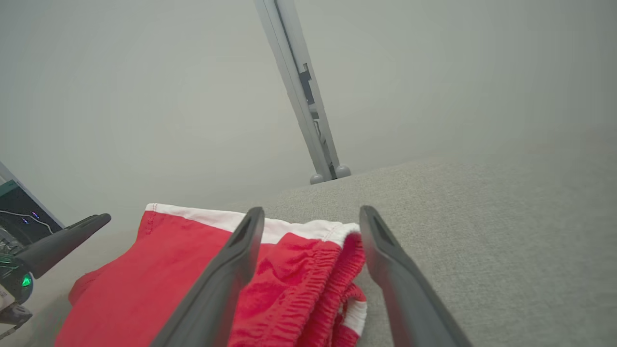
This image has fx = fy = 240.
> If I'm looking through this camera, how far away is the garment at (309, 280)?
0.124 metres
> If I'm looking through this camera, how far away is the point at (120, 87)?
0.575 metres
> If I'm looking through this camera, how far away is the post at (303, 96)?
0.555 metres
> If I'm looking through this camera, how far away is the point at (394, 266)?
0.074 metres
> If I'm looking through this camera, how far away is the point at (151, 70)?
0.548 metres
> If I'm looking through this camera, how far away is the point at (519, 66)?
0.470 metres
